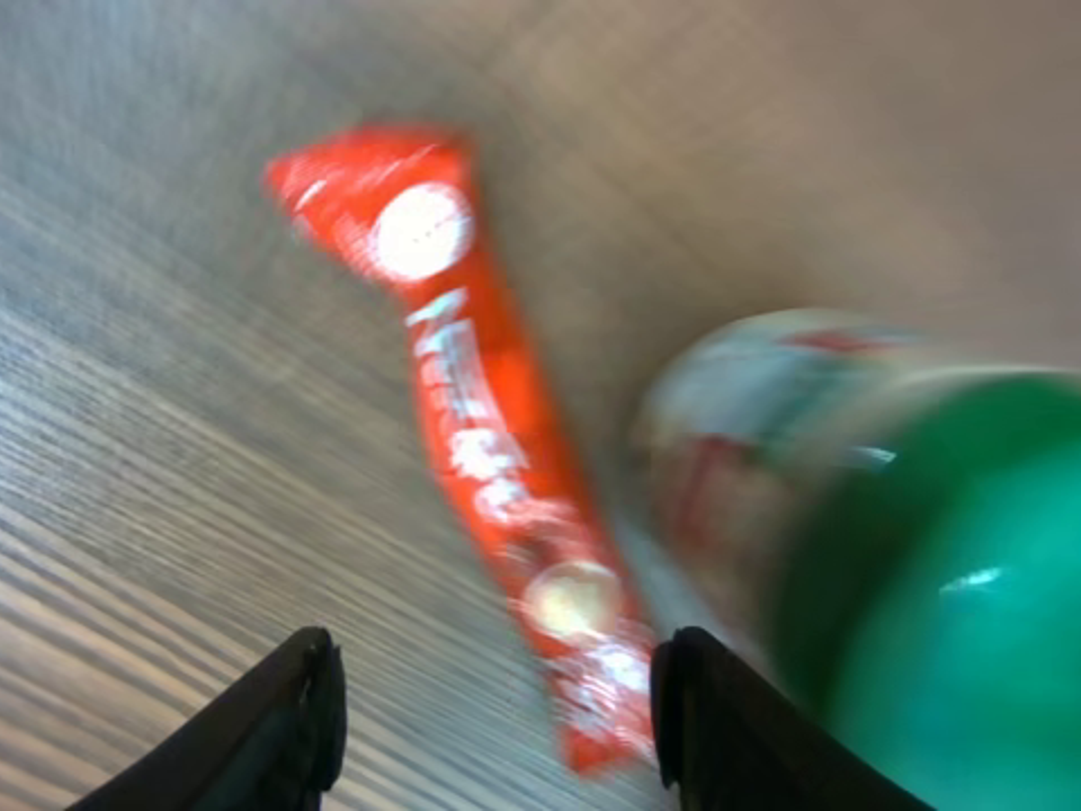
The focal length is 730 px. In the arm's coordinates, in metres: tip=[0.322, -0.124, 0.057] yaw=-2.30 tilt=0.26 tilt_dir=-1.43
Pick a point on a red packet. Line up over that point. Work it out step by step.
Red packet: at (374, 190)
Spot straight below the gripper: (455, 493)
Gap right in the image ≈ -0.014 m
Gap up in the image ≈ 0.061 m
Image right, in the arm's axes = (cos(yaw), sin(yaw)) = (cos(-2.30), sin(-2.30)) = (-0.666, -0.746)
Image up, in the arm's axes = (-sin(yaw), cos(yaw)) = (0.746, -0.666)
Move = gap right × image right + gap up × image up = -0.014 × (-0.666, -0.746) + 0.061 × (0.746, -0.666) = (0.055, -0.030) m
Goal = tip + move = (0.322, -0.124) + (0.055, -0.030) = (0.377, -0.154) m
Distance to move = √(0.055² + (-0.030)²) = 0.063 m
Lined up before moving (within 0.02 m)? 0.063 ≥ 0.02, so no
